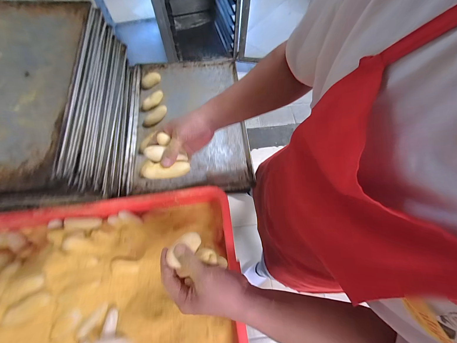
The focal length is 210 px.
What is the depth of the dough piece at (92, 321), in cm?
38.5
